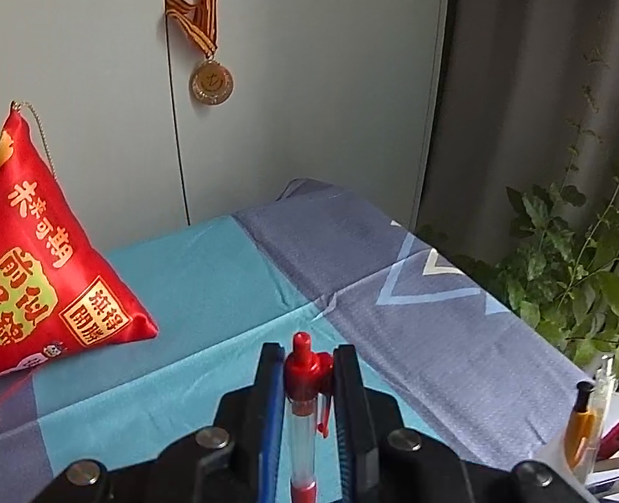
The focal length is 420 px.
Along the viewing direction, how far away is the tablecloth located at 189,282?
38.9 cm.
please estimate depth for the medal located at 213,83
56.5 cm.
Depth-wise, the red pyramid cushion located at 27,275 or the point at 570,291: which comes first?
The red pyramid cushion located at 27,275.
How far is the point at 20,382 from where the picture was taken?
27.6 cm.
Need the closer of the point at 485,185 and the point at 222,199 to the camera.
The point at 222,199.
